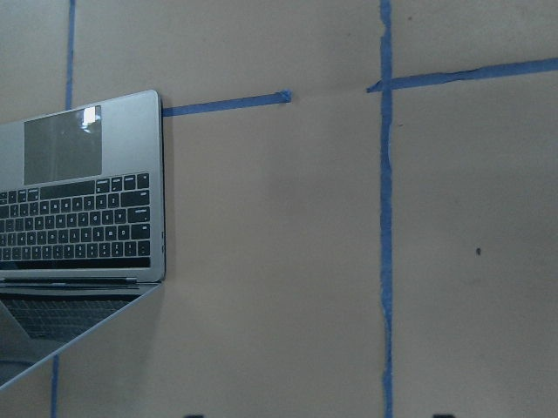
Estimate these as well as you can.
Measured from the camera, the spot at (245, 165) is 40.7 cm away.
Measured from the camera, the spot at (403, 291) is 34.1 cm away.
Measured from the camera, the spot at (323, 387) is 36.1 cm away.
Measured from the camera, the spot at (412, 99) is 34.9 cm away.
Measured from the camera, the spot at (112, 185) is 46.1 cm away.
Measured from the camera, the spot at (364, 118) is 36.4 cm away.
